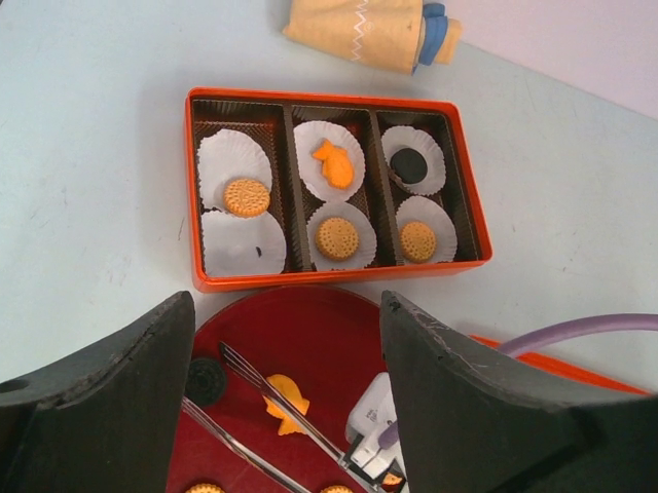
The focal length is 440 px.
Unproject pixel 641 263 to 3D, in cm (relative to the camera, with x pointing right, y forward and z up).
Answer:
(44.0, 66.1, -2.4)

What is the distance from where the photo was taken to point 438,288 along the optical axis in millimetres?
532

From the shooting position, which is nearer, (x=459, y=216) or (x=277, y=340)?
(x=277, y=340)

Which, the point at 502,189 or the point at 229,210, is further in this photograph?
the point at 502,189

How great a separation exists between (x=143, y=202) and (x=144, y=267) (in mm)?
68

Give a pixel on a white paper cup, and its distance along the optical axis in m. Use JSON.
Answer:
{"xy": [336, 209], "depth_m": 0.496}

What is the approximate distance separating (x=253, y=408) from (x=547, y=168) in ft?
1.694

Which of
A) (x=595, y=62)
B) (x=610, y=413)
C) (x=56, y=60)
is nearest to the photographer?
(x=610, y=413)

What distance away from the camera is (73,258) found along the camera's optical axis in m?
0.398

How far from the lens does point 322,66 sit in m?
0.559

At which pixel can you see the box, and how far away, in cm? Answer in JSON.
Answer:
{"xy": [194, 195], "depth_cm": 40.4}

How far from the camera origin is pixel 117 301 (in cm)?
40.2

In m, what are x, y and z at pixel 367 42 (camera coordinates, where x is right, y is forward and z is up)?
(0.045, 0.538, 0.246)

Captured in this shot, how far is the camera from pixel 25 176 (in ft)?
1.316

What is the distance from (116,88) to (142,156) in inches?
3.29

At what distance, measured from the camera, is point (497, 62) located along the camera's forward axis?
0.672 meters

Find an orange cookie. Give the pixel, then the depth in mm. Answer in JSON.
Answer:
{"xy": [287, 395], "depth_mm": 420}

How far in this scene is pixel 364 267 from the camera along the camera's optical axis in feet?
1.597

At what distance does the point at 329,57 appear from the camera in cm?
56.7

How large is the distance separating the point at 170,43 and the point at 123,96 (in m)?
0.089
